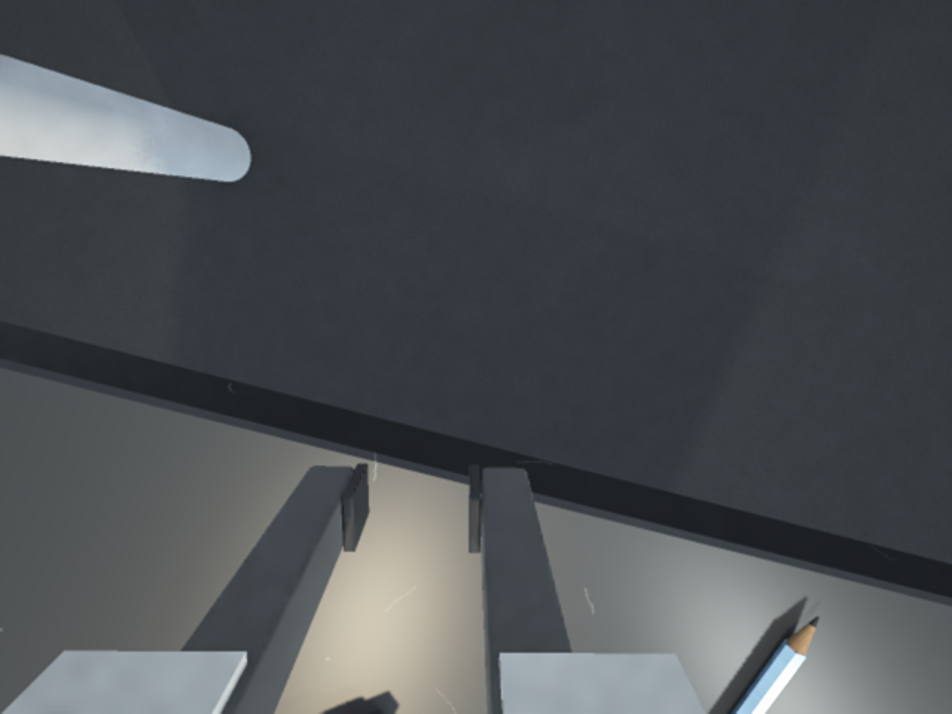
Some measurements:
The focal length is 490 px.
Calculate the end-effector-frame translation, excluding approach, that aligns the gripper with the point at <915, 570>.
7.1 inches right, 2.7 inches down

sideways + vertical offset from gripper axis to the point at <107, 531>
4.5 inches left, 1.8 inches down

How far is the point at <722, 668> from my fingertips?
6.1 inches

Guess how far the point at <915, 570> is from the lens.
7.3 inches

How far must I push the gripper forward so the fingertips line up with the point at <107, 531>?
2.2 inches

